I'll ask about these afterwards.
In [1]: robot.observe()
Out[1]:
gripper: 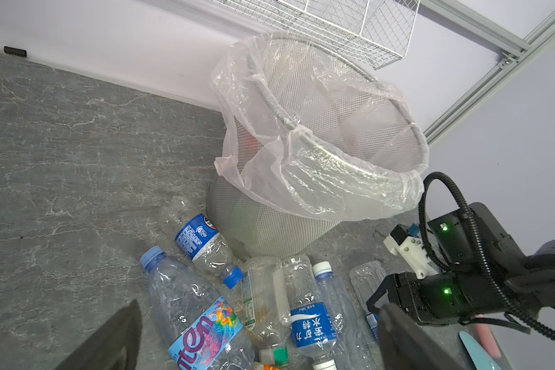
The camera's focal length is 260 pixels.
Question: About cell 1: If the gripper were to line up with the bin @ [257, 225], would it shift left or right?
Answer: right

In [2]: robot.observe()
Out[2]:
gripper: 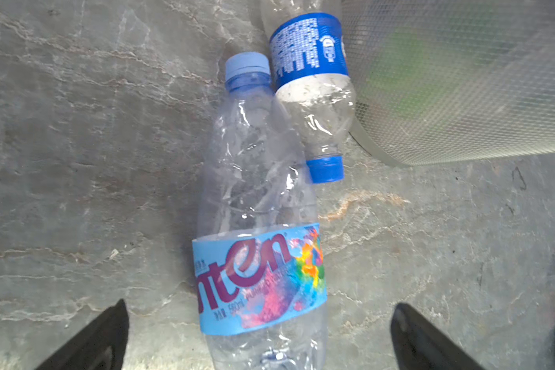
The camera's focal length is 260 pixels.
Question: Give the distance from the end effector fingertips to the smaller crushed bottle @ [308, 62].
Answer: 15.9 centimetres

